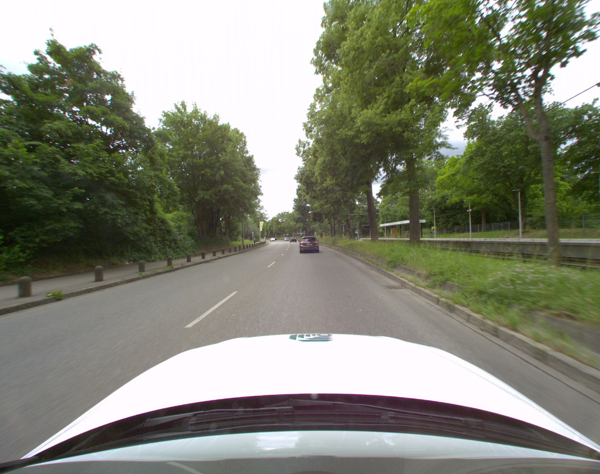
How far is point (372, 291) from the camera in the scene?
7.09 metres

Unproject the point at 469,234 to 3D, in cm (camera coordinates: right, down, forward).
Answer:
(2198, -34, 3326)

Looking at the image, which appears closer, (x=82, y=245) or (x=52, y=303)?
(x=52, y=303)

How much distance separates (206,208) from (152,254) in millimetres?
13716

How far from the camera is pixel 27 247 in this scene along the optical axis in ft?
36.1

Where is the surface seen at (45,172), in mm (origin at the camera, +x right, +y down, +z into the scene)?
(-11433, -2868, 12103)

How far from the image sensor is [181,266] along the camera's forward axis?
1507 centimetres

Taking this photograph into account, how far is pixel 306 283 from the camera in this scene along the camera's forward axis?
27.9 ft

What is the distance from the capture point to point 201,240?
102 ft

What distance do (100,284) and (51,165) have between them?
701cm

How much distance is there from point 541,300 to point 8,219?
17.7 metres

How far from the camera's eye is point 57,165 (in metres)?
12.1

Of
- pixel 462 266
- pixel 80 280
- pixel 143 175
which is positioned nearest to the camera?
pixel 462 266

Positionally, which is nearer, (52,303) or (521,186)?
(52,303)

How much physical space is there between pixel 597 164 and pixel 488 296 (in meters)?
25.5

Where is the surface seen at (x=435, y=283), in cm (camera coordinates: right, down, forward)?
(338, 115, 645)

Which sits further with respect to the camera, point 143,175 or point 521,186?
point 521,186

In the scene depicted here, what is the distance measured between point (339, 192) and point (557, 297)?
1473cm

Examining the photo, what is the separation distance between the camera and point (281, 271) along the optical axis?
11.7 meters

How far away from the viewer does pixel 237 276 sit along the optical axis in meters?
10.8

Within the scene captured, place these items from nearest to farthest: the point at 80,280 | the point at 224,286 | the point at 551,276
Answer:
the point at 551,276, the point at 224,286, the point at 80,280

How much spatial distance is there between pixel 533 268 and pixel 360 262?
991cm

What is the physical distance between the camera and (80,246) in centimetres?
1531
